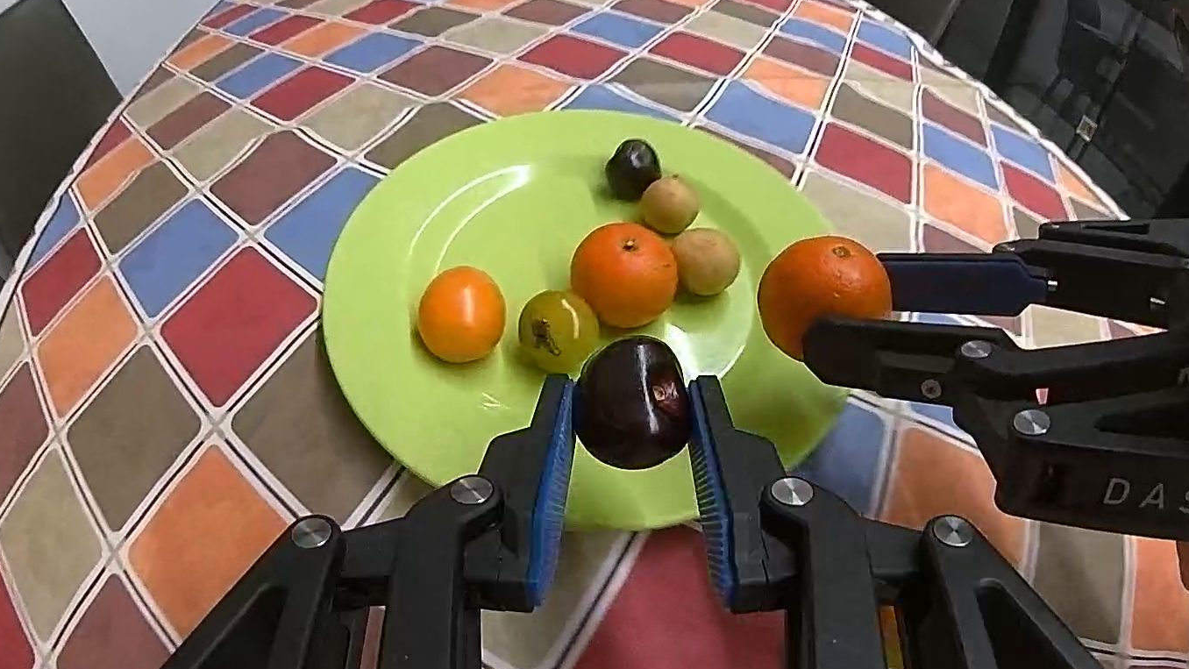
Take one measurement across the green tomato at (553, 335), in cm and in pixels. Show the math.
True size ≈ 2.7 cm
Opposite edges: (533, 361), (582, 299)
Size in the image = √((582 - 533)² + (361 - 299)²) = 79 px
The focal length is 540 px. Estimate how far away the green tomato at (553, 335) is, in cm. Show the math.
Depth = focal length × true size / size in the image = 540 × 2.7 / 79 = 18.5 cm
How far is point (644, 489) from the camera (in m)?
0.15
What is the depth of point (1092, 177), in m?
0.98
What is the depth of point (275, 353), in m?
0.18
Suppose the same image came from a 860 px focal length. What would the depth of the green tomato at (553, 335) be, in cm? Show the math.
Depth = focal length × true size / size in the image = 860 × 2.7 / 79 = 29.4 cm
